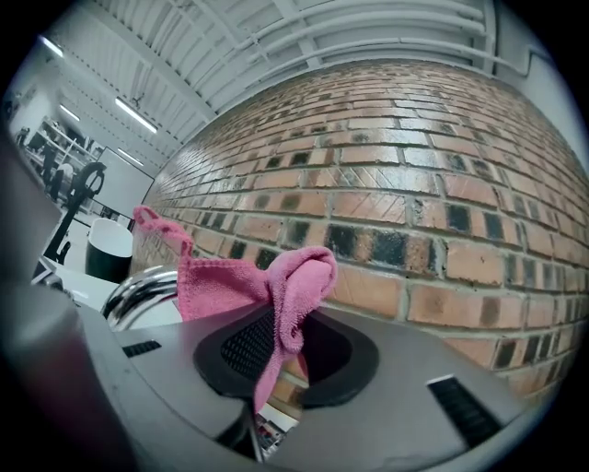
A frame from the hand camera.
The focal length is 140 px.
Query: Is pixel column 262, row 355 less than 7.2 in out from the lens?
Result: Yes.
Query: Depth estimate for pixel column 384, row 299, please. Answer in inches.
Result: 6 in.
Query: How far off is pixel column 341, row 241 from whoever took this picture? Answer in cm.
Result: 20 cm.
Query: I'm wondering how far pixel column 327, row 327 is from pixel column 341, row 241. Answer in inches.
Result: 6 in.
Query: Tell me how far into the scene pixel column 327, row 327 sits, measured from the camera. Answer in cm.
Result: 7 cm.
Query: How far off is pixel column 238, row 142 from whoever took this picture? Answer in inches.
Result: 20 in.
